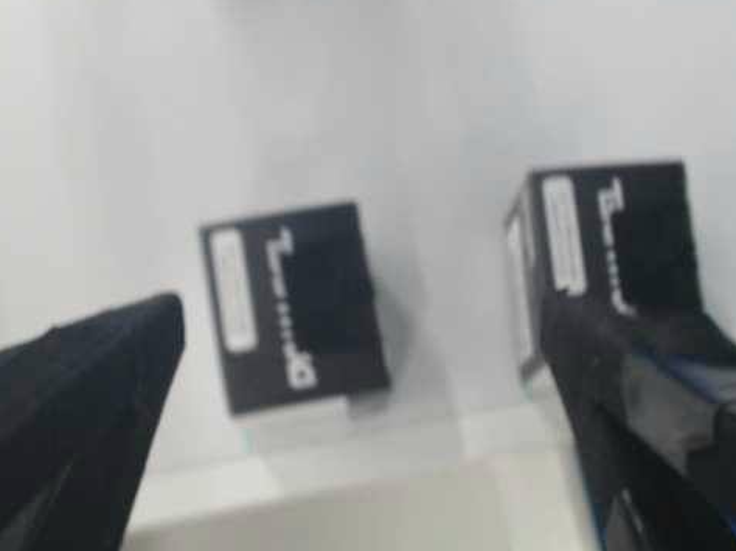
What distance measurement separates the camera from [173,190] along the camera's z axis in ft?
1.150

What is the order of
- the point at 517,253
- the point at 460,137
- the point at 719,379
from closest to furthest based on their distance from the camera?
the point at 719,379 < the point at 517,253 < the point at 460,137

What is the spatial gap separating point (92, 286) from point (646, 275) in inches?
7.15

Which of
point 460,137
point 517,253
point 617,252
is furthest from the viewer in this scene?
point 460,137

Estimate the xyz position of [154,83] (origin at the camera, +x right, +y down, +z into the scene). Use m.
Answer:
(-0.076, -0.068, 0.359)

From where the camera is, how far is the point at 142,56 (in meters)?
0.361

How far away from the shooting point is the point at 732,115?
14.23 inches

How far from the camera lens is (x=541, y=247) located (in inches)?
11.65

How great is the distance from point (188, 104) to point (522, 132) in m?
0.118

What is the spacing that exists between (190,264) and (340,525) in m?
0.129

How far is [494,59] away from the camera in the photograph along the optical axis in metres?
0.364

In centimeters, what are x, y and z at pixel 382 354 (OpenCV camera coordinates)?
(0.4, 2.3, 28.7)

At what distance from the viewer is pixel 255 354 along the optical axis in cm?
28.6

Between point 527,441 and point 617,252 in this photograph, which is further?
point 527,441

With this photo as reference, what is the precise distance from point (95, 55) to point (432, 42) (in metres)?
0.121

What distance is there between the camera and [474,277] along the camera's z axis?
1.133 ft

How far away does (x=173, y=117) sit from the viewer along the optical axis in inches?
14.03

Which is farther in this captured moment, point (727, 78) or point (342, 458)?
point (727, 78)

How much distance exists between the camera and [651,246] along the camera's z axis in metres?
0.295

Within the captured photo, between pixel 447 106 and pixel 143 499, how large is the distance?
0.170m

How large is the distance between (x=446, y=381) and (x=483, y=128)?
9.1cm

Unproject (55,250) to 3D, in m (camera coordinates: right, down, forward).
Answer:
(-0.108, -0.009, 0.346)

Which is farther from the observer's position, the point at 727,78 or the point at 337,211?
the point at 727,78
